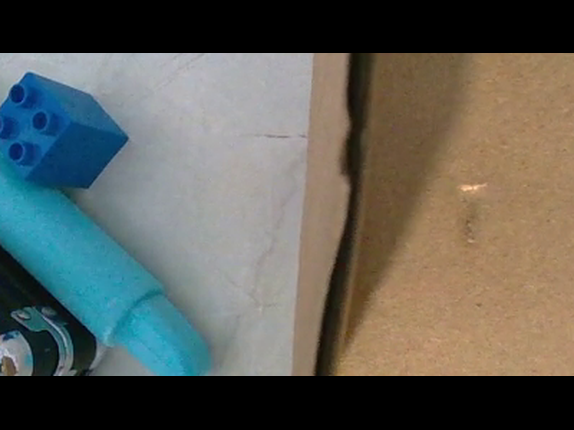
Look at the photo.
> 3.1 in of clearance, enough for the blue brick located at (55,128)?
yes
